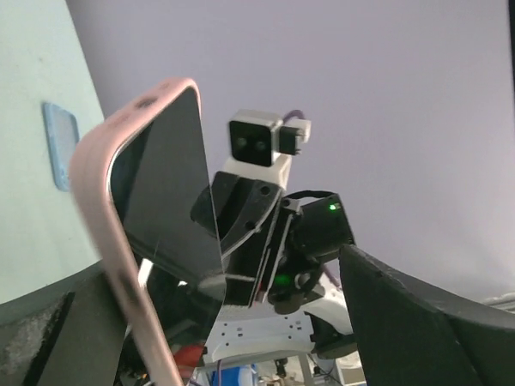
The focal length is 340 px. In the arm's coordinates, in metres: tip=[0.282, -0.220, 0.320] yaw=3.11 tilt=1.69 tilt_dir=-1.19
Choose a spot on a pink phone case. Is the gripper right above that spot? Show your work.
Pink phone case: at (149, 343)
Going straight down, the gripper lands: left of the picture
Error right in the picture ≈ 0.007 m
Error up in the picture ≈ -0.037 m
Picture right, in the arm's axes = (cos(yaw), sin(yaw)) = (cos(3.11), sin(3.11)) = (-1.000, 0.032)
Picture up, in the arm's axes = (-sin(yaw), cos(yaw)) = (-0.032, -1.000)
Move = error right × picture right + error up × picture up = 0.007 × (-1.000, 0.032) + (-0.037) × (-0.032, -1.000) = (-0.006, 0.037) m
New position = tip + move = (0.282, -0.220) + (-0.006, 0.037) = (0.276, -0.183) m
Length of the move = √((-0.006)² + 0.037²) = 0.037 m
Lined up (within 0.02 m)? 0.037 ≥ 0.02, so no
